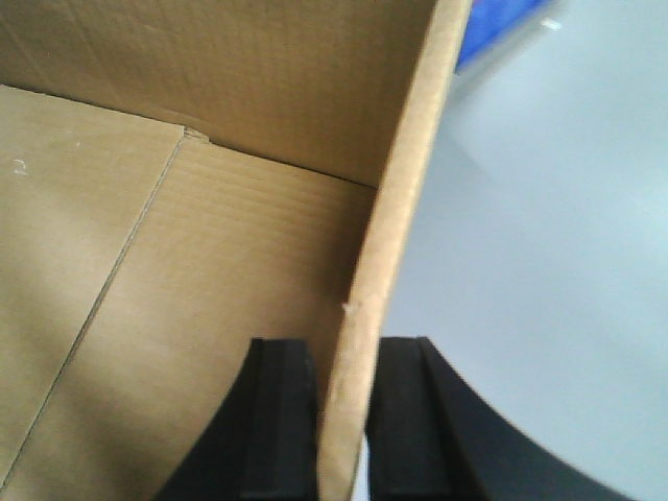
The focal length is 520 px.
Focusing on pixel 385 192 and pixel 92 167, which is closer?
pixel 385 192

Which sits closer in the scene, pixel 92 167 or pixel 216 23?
pixel 216 23

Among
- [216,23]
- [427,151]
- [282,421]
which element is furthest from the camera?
[216,23]

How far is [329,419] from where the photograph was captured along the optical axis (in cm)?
8.7

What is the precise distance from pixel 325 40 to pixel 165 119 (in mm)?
157

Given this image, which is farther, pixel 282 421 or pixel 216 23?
pixel 216 23

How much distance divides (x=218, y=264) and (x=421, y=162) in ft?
0.715

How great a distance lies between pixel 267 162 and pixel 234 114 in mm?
44

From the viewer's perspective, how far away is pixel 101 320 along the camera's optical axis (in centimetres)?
29.3

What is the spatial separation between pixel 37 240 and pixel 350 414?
11.47 inches

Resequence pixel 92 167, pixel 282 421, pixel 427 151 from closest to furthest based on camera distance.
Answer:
pixel 282 421 → pixel 427 151 → pixel 92 167

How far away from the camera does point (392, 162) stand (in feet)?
0.357

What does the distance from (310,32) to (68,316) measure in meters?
0.207

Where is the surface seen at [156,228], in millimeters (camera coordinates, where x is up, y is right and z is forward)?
(4, -107, 314)

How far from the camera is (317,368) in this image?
0.287m

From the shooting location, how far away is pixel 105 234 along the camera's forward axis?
31.3cm

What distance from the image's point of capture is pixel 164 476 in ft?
0.868

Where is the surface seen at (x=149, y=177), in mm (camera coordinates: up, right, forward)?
(36, -117, 332)

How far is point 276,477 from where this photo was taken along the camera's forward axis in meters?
0.071

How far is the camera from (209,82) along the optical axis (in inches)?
11.30

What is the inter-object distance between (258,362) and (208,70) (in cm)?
21.9

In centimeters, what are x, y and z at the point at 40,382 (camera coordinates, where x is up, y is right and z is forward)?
(-8.1, -15.9, 28.4)

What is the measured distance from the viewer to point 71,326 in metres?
0.295
